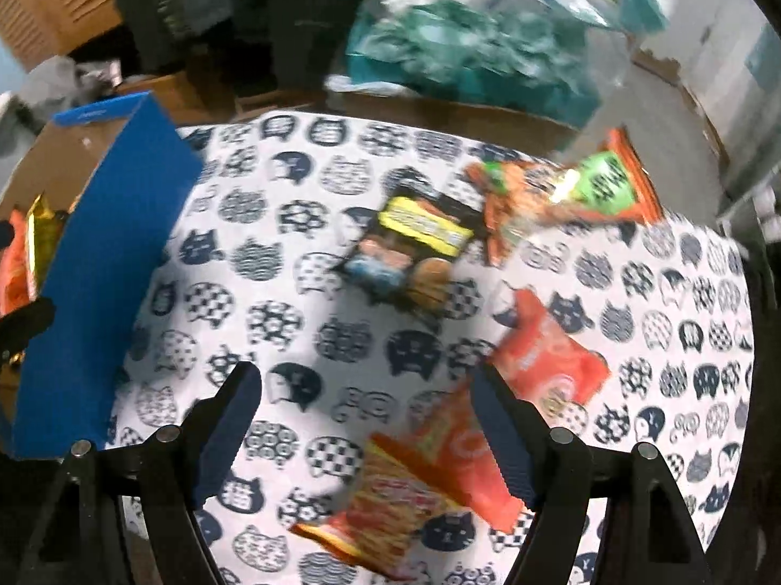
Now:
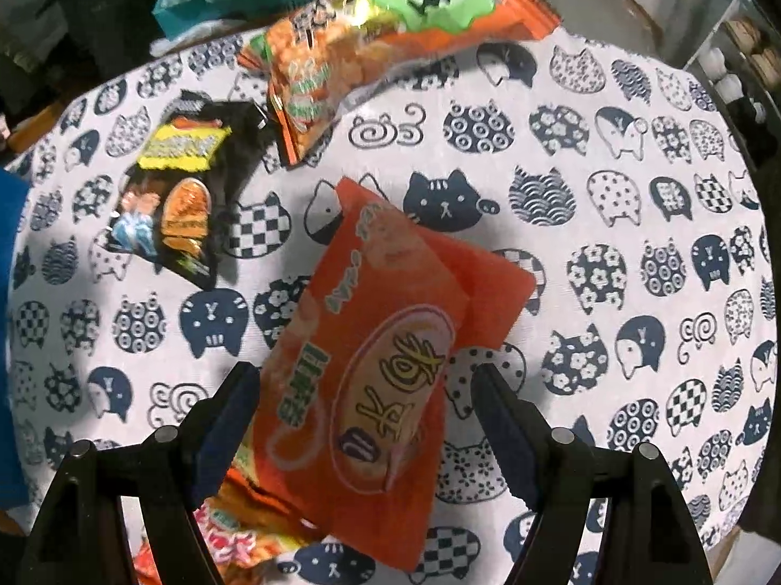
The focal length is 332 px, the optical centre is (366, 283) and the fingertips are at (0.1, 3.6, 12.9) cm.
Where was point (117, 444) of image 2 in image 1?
[288, 428]
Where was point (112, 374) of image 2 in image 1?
[303, 371]
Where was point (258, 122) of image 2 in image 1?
[480, 230]
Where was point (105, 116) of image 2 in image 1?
[320, 148]
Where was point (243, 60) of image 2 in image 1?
[473, 174]
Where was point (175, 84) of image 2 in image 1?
[400, 156]
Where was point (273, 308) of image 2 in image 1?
[460, 355]
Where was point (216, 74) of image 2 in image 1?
[435, 163]
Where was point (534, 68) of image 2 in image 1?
[635, 234]
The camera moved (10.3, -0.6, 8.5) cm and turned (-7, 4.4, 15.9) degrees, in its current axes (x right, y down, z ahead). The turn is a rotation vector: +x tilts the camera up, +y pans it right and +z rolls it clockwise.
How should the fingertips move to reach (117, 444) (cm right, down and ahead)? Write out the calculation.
In image 1: (288, 428)
Lens distortion: too large to triangulate
Estimated depth ≈ 13.9 cm
Right of the camera ≈ -15.0 cm
Down from the camera ≈ 9.7 cm
From the fingertips = (right, down, depth) − fingertips = (-15.0, 9.7, 13.9) − (0.1, 3.6, 12.9) = (-15.1, 6.1, 1.0) cm
Would the fingertips close on that exact spot? no
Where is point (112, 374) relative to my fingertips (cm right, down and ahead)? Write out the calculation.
In image 1: (303, 371)
Lens distortion: too large to triangulate
Estimated depth ≈ 14.7 cm
Right of the camera ≈ -15.0 cm
Down from the camera ≈ 5.4 cm
From the fingertips = (right, down, depth) − fingertips = (-15.0, 5.4, 14.7) − (0.1, 3.6, 12.9) = (-15.1, 1.8, 1.8) cm
Would the fingertips close on that exact spot? no
